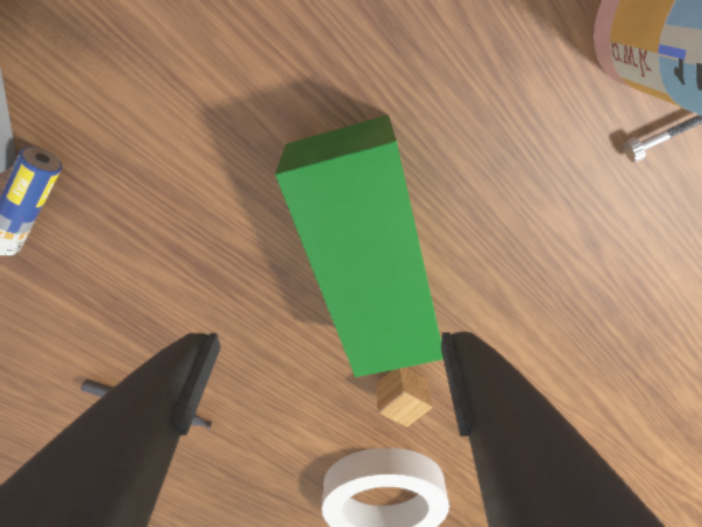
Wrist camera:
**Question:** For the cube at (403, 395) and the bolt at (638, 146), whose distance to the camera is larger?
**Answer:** cube

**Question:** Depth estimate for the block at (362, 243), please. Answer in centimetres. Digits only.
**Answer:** 21.0

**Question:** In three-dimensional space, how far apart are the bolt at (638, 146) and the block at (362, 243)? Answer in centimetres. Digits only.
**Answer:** 14.6

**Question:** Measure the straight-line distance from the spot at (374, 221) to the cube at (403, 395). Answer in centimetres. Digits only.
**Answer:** 14.3

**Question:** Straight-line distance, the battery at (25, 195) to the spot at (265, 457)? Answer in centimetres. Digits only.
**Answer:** 27.0

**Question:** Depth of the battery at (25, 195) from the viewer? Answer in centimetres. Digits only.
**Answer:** 22.3

